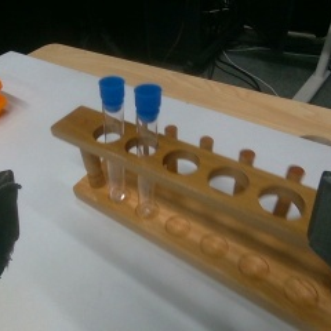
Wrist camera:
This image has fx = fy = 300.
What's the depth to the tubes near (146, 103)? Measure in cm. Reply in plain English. From the lens, the tubes near (146, 103) is about 17 cm away.
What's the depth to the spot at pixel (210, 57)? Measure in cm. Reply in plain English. From the lens, the spot at pixel (210, 57) is about 172 cm away.
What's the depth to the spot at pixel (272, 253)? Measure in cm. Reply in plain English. From the lens, the spot at pixel (272, 253) is about 22 cm away.
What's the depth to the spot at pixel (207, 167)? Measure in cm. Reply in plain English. From the lens, the spot at pixel (207, 167) is about 18 cm away.
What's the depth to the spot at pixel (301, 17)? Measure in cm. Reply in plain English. From the lens, the spot at pixel (301, 17) is about 190 cm away.
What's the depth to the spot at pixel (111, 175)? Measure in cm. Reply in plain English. From the lens, the spot at pixel (111, 175) is about 24 cm away.
